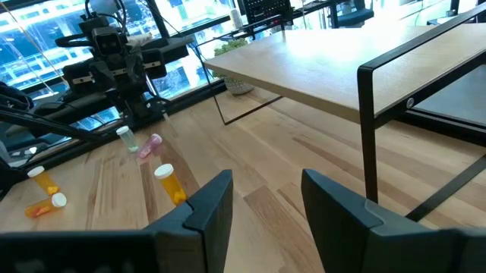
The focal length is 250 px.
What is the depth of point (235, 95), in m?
0.708
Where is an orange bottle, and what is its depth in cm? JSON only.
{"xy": [36, 174], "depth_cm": 48.1}
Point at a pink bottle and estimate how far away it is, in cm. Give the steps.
Pixel: (154, 141)
Endpoints: (138, 156), (159, 136)
Size in pixels = √((159 − 138)² + (156 − 136)²) = 29 px
Actual size ≈ 6.5 cm
Depth = focal length × actual size / size in pixels = 250 × 6.5 / 29 = 56.0 cm
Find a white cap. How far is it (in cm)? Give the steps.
Pixel: (164, 171)
Endpoints: (156, 176), (172, 166)
Size in pixels = √((172 − 156)² + (176 − 166)²) = 19 px
Actual size ≈ 2.5 cm
Depth = focal length × actual size / size in pixels = 250 × 2.5 / 19 = 32.9 cm
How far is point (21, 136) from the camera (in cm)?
86.9
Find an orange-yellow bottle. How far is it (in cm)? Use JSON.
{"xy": [56, 201], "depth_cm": 44.8}
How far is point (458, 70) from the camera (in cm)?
18.3
